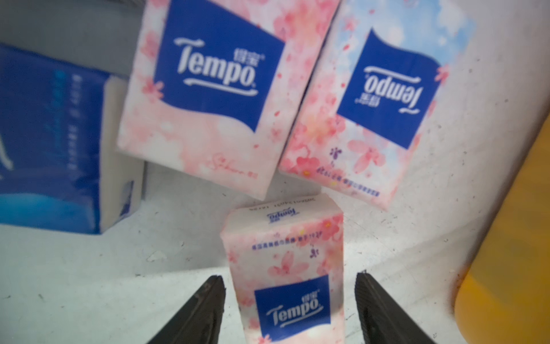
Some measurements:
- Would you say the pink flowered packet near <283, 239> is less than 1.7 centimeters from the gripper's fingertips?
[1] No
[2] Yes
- [1]
